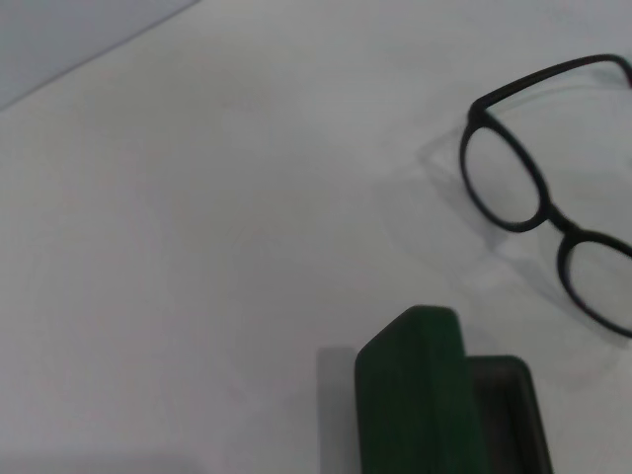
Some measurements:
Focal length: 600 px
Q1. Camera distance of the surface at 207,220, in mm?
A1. 293

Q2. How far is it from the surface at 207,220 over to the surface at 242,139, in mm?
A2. 53

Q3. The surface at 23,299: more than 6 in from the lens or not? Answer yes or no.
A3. yes

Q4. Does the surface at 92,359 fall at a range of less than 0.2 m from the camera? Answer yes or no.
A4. no

